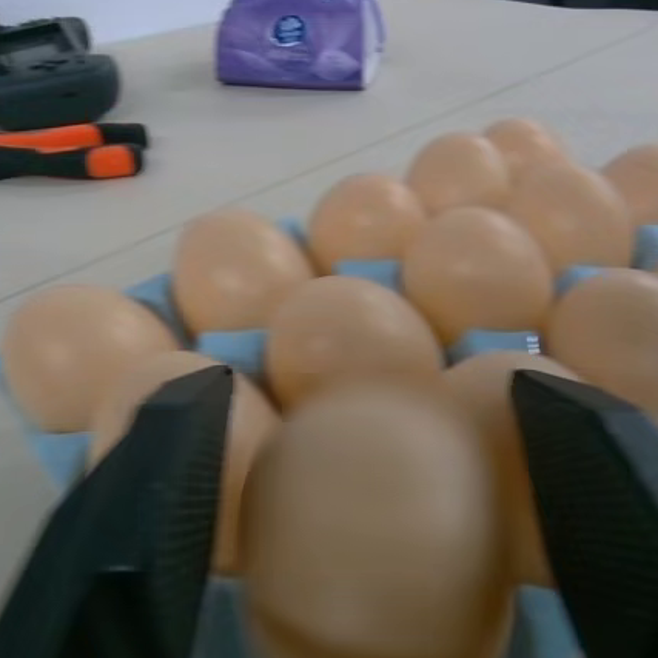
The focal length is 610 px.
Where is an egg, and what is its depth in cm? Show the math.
Pixel: (76, 336)
Edge pixels: (15, 400), (129, 299)
Span in pixels = √((129 - 15)² + (400 - 299)²) = 152 px
Actual span ≈ 3.7 cm
Distance from the camera = focal length · actual span / span in pixels = 610 · 3.7 / 152 = 14.8 cm
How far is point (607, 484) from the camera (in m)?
0.070
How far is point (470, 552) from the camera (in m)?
0.081
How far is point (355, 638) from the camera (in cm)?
7.7
